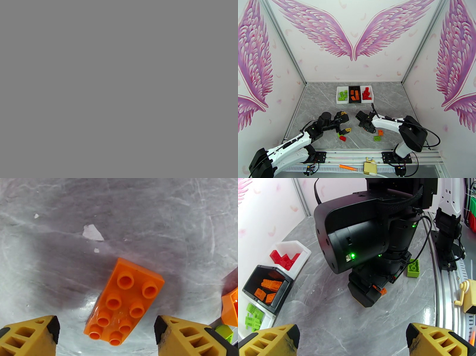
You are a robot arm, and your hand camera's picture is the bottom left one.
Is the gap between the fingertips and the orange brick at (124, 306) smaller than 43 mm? Yes.
